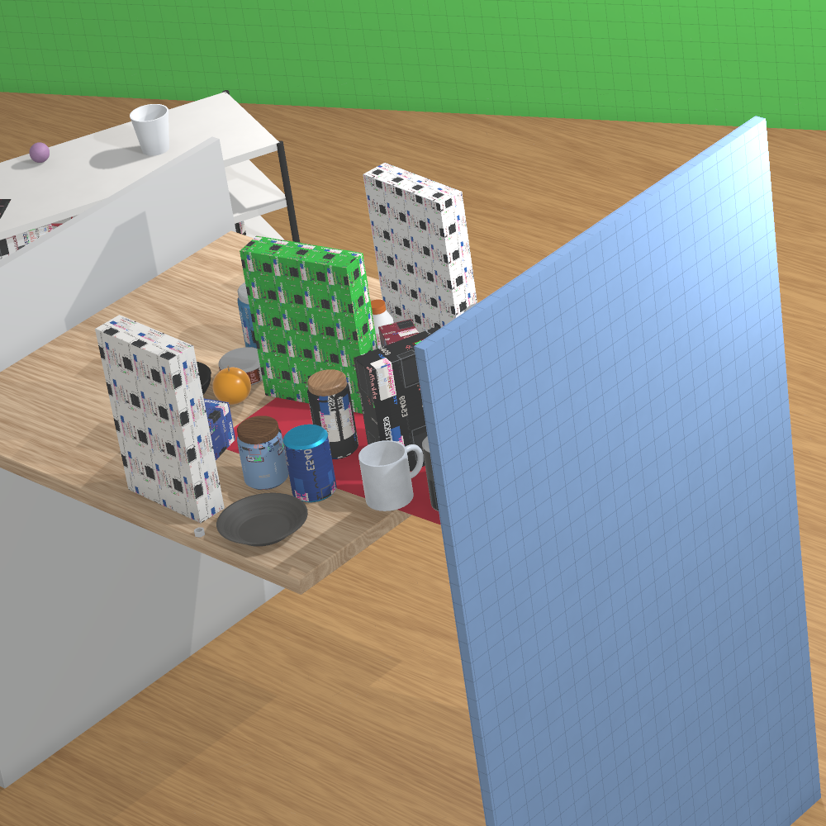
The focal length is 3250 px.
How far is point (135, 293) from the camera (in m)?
6.023
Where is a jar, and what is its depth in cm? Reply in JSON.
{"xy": [334, 410], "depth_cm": 538.2}
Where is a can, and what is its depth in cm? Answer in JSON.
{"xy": [310, 462], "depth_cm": 528.8}
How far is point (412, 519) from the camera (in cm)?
674.5
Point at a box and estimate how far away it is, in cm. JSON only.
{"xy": [420, 247], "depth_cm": 564.0}
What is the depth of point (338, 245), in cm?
781.2
